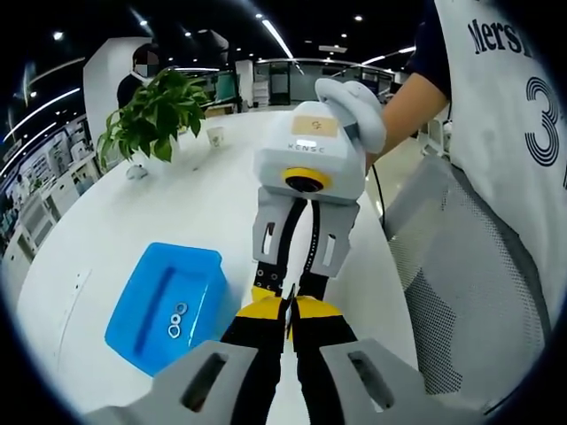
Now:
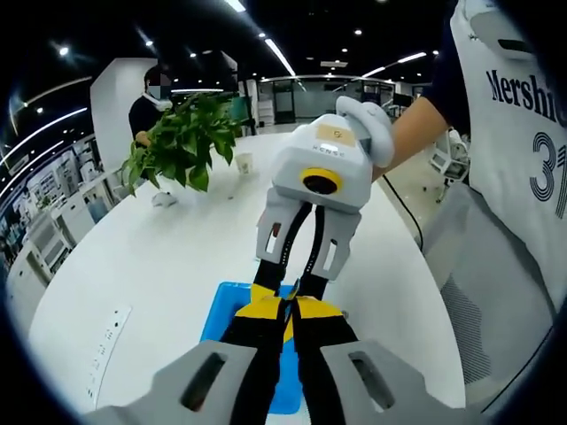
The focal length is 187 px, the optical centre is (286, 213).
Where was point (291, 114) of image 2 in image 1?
[287, 96]
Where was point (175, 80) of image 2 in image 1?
[170, 59]
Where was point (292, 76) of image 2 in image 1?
[290, 58]
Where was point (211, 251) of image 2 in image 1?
[162, 218]
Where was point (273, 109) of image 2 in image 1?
[268, 90]
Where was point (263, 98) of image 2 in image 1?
[259, 79]
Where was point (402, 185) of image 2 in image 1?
[391, 174]
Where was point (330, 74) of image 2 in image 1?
[328, 59]
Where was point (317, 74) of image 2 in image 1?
[315, 58]
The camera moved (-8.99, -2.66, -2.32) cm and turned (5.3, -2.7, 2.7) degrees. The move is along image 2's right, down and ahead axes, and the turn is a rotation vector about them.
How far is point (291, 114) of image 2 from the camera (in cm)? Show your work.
Same point in image 1: (287, 96)
Lens distortion: too large to triangulate
Depth ≈ 551.5 cm
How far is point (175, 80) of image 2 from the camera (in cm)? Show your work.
Same point in image 1: (170, 59)
Lens distortion: too large to triangulate
Depth ≈ 329.9 cm
